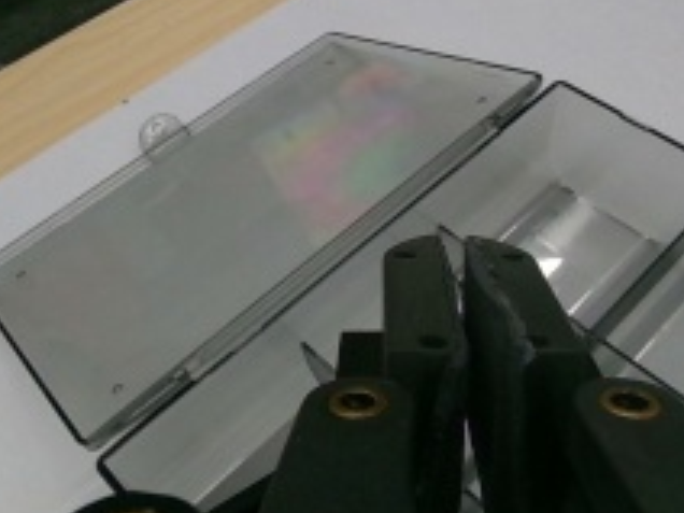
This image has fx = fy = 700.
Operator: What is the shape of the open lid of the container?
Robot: The open lid is rectangular.
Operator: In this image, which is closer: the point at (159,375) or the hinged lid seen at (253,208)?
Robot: I'd say the point at (159,375).
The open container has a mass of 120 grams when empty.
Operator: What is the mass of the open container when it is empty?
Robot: 120 grams
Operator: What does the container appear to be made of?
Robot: The container appears to be made of plastic.
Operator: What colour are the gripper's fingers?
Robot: Black
